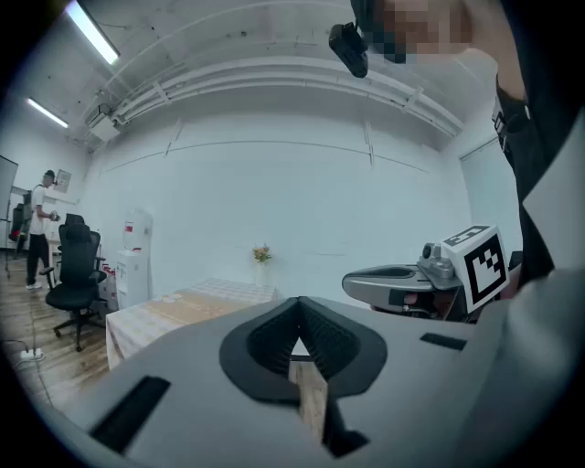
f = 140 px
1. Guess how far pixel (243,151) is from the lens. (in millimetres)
About 1286mm
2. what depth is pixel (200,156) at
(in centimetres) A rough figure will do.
About 128cm
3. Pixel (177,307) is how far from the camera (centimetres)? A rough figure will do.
About 52cm
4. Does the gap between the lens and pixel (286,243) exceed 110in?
No
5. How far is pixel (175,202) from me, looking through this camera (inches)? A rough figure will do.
About 48in
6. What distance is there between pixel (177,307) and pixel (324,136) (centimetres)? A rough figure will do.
About 187cm
